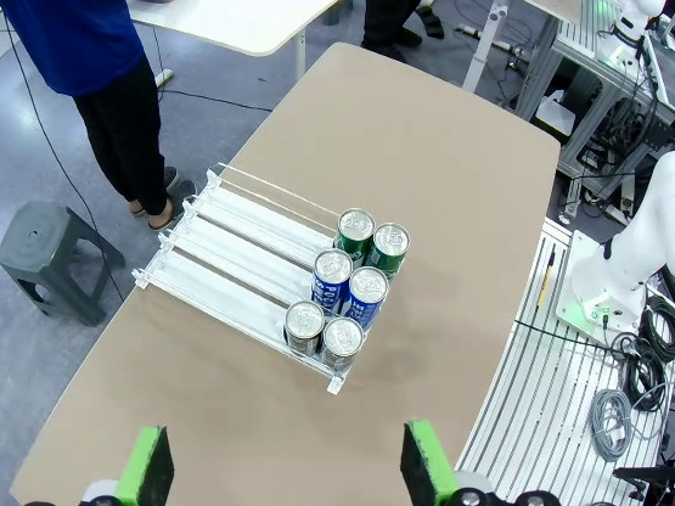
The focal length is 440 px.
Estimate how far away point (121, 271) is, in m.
1.72
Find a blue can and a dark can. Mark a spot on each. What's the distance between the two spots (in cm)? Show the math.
Blue can: pixel (332, 266), depth ≈ 57.1 cm
Dark can: pixel (303, 325), depth ≈ 56.0 cm
Offset across the image ≈ 8.5 cm
Depth offset = 57.1 - 56.0 = 1.1 cm
Total distance = √(offset across the image² + depth offset²) = √(8.5² + 1.1²) = 8.6 cm
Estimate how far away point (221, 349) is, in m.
0.68
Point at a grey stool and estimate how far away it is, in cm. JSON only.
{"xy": [38, 243], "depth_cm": 129.1}
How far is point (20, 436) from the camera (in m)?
1.45
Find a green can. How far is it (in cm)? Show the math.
Pixel: (392, 237)
Edge pixels: (372, 242), (404, 256)
Span in pixels = √((404 - 372)² + (256 - 242)²) = 35 px
Actual span ≈ 4.8 cm
Depth = focal length · actual span / span in pixels = 440 · 4.8 / 35 = 60.3 cm
